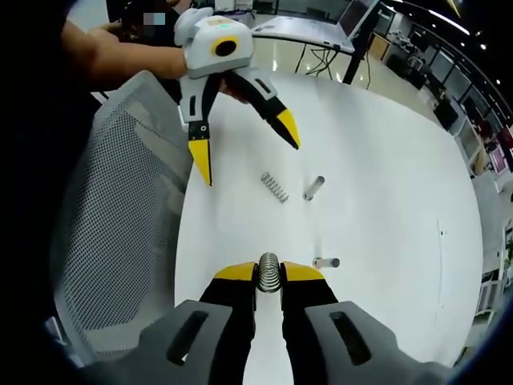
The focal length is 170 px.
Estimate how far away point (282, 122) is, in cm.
18.6
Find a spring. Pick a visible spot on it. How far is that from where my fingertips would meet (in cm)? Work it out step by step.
Where the fingertips would meet: pixel (267, 268), depth: about 12.5 cm
Spring: pixel (268, 180), depth: about 27.0 cm
Forward = object depth - fingertip depth = 27.0 - 12.5 = 14.5 cm
Right of the fingertips: about 0.4 cm
Down from the fingertips: about -7.8 cm
Distance = sqrt(forward^2 + right^2 + down^2) = sqrt(14.5^2 + 0.4^2 + (-7.8)^2) = 16.5 cm
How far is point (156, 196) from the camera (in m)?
0.23
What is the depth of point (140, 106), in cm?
18.1
